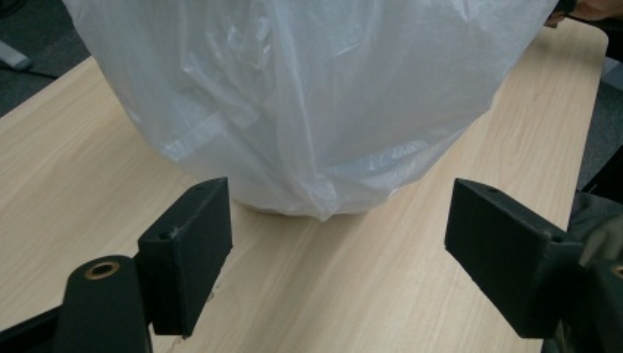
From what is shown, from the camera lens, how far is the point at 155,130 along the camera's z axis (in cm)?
16.8

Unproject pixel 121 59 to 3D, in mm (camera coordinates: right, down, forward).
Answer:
(-87, -53, 144)

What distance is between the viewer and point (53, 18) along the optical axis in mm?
1507

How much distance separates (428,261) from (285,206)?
0.172m

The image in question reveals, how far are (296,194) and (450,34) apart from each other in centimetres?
11.0

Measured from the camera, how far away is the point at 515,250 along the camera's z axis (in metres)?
0.075

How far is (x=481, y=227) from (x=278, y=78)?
9.0 centimetres

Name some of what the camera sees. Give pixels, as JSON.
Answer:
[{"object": "clear plastic bag liner", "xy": [309, 103]}]

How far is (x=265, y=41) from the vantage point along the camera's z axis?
0.123 m

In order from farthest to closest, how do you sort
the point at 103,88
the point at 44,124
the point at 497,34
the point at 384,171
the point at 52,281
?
1. the point at 103,88
2. the point at 44,124
3. the point at 52,281
4. the point at 384,171
5. the point at 497,34

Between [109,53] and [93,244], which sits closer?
[109,53]

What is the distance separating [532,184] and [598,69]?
232mm

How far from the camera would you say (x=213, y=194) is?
8.8cm

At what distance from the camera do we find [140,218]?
313 millimetres

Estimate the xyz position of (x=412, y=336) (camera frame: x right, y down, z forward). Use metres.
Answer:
(0.085, 0.135, 0.268)

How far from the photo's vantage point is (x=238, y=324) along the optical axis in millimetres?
269

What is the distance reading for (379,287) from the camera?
0.287m

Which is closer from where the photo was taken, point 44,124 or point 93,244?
point 93,244
